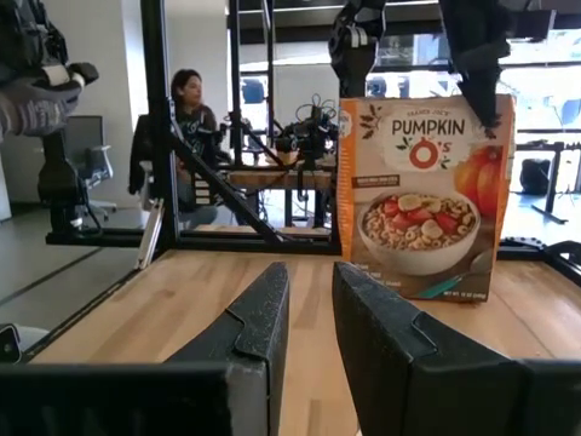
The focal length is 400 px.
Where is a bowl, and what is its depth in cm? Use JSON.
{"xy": [421, 262], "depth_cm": 54.9}
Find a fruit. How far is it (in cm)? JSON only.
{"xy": [478, 181], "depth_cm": 51.2}
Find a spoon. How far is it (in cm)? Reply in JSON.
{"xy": [481, 267], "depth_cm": 53.6}
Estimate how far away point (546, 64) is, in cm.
425.9
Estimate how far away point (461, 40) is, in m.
0.453
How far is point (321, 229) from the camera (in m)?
0.862
